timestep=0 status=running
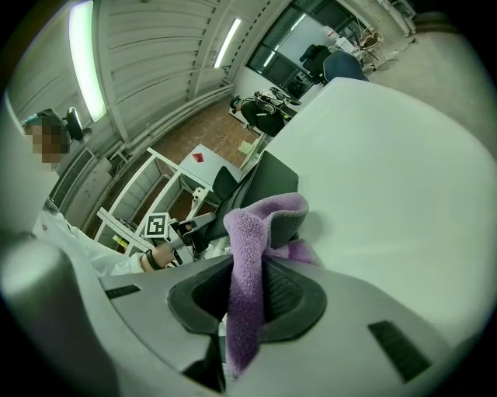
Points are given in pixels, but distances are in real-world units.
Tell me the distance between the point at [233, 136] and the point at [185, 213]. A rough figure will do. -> ~2.2 m
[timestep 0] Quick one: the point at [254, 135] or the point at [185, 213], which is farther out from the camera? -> The point at [254, 135]
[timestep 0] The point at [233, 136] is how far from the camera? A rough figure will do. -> ~2.9 m
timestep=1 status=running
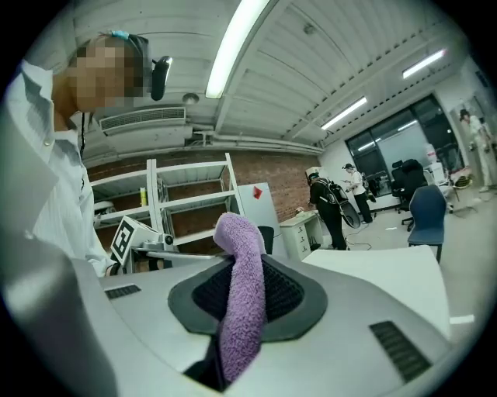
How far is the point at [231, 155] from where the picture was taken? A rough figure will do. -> ~2.4 m
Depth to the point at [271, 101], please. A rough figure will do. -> ~1.8 m
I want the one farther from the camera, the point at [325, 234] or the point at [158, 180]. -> The point at [325, 234]
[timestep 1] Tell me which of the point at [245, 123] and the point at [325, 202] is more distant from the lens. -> The point at [245, 123]
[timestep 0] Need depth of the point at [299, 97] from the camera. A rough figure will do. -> ~3.1 m
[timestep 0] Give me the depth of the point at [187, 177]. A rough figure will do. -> ~1.5 m
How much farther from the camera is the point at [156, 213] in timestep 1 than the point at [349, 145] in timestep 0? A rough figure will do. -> 0.9 m
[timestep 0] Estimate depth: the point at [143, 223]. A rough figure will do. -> ~1.0 m
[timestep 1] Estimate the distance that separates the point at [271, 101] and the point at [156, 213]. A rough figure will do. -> ~2.6 m
